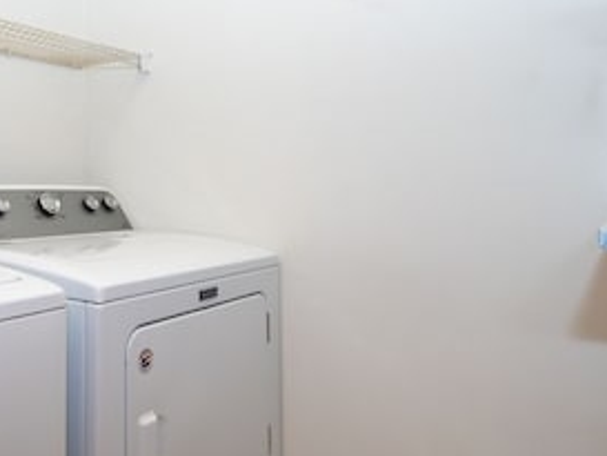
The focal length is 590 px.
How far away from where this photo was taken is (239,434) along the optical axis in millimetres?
1571

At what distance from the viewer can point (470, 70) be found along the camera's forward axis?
5.44 ft

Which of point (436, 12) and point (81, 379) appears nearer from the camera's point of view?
point (81, 379)

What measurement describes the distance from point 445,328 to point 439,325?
0.05 ft

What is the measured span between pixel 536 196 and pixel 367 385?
648 mm

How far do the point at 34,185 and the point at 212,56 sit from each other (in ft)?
2.39

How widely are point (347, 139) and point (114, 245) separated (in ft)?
2.39

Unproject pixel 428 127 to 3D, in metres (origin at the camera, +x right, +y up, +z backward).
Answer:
(0.30, 0.26, -1.69)

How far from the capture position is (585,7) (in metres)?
1.56

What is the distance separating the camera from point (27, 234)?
1632 millimetres

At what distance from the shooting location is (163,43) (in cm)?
203

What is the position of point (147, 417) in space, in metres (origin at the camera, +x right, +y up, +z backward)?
(-0.33, -0.40, -1.21)

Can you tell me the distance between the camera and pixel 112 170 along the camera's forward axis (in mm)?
2138

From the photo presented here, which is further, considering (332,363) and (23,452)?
(332,363)

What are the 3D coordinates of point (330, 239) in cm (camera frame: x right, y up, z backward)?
(6, -3, -178)

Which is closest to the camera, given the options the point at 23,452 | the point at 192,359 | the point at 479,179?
the point at 23,452

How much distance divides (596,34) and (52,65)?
1.65 metres

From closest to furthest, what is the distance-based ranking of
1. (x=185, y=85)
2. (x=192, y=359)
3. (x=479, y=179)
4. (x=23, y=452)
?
1. (x=23, y=452)
2. (x=192, y=359)
3. (x=479, y=179)
4. (x=185, y=85)

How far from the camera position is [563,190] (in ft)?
5.17

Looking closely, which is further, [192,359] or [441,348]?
[441,348]

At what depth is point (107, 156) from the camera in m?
2.15

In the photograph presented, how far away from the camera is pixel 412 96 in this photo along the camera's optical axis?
171cm

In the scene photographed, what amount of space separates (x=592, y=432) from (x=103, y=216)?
1486 mm
